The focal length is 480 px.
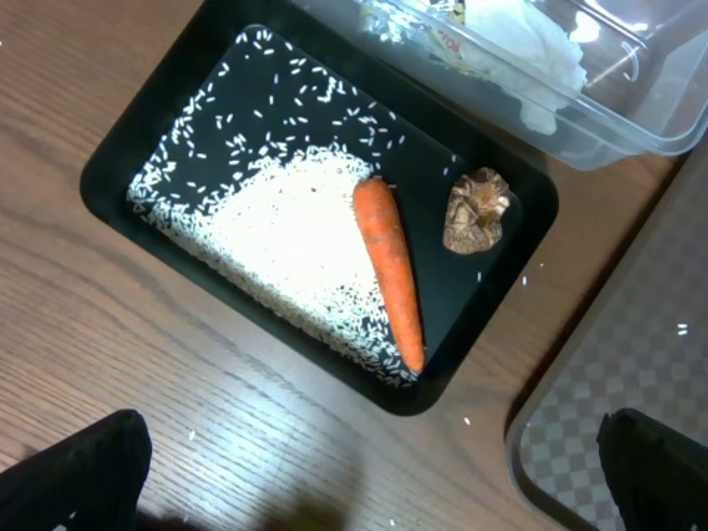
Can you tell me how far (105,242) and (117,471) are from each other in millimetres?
309

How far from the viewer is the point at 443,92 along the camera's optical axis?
348mm

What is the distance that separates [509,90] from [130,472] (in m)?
0.294

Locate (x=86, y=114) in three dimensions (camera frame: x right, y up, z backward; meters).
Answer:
(-0.197, 0.112, -0.361)

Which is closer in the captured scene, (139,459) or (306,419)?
(139,459)

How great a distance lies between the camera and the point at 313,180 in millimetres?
351

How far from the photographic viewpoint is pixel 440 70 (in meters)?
0.341

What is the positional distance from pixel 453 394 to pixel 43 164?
0.344 meters

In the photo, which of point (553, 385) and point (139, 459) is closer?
point (139, 459)

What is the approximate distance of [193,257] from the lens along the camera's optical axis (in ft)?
1.150

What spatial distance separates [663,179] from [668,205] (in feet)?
0.071

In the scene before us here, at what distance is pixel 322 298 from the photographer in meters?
0.345

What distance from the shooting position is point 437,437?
343 mm

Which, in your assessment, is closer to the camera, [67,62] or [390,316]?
[390,316]

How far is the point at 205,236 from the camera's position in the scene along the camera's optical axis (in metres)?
0.351

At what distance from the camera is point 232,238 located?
1.148 ft

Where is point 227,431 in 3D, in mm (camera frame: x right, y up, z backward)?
(-90, -119, -348)

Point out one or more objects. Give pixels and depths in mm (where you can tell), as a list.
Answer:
- orange carrot (390, 273): 326 mm
- shallow black tray (126, 170): 345 mm
- clear tub (655, 103)
